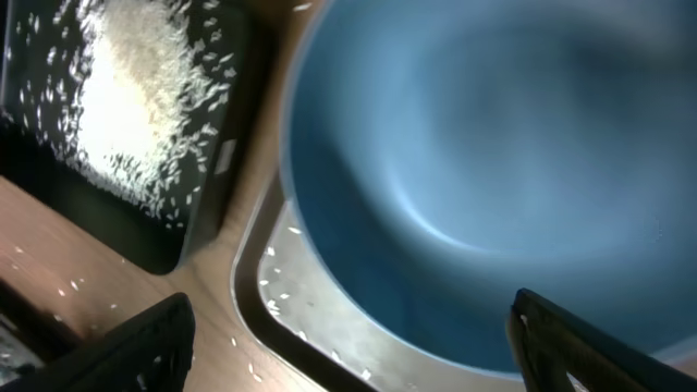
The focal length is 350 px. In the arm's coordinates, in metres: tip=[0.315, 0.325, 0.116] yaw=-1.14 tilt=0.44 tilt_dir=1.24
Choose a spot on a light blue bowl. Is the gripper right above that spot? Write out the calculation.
Light blue bowl: at (490, 137)
Spot straight below the gripper: (413, 227)
Offset right in the picture ≈ 0.040 m
Offset up in the picture ≈ 0.053 m
Picture right, in the arm's axes = (cos(yaw), sin(yaw)) = (cos(-1.14), sin(-1.14)) = (0.418, -0.909)
Picture up, in the arm's axes = (-sin(yaw), cos(yaw)) = (0.909, 0.418)
Move = offset right * picture right + offset up * picture up = 0.040 * (0.418, -0.909) + 0.053 * (0.909, 0.418) = (0.065, -0.014) m
Goal = tip + move = (0.315, 0.325) + (0.065, -0.014) = (0.380, 0.311) m
Distance to move = sqrt(0.065^2 + (-0.014)^2) = 0.066 m
Lined up (within 0.02 m)? 0.066 >= 0.02, so no
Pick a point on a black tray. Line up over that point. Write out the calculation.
Black tray: at (150, 244)
Spot straight below the gripper: (413, 227)
Offset right in the picture ≈ -0.193 m
Offset up in the picture ≈ -0.026 m
Picture right, in the arm's axes = (cos(yaw), sin(yaw)) = (cos(-1.14), sin(-1.14)) = (0.418, -0.909)
Picture up, in the arm's axes = (-sin(yaw), cos(yaw)) = (0.909, 0.418)
Move = offset right * picture right + offset up * picture up = -0.193 * (0.418, -0.909) + (-0.026) * (0.909, 0.418) = (-0.104, 0.165) m
Goal = tip + move = (0.315, 0.325) + (-0.104, 0.165) = (0.211, 0.490) m
Distance to move = sqrt((-0.104)^2 + 0.165^2) = 0.195 m
Lined up already (within 0.02 m)? 0.195 >= 0.02, so no
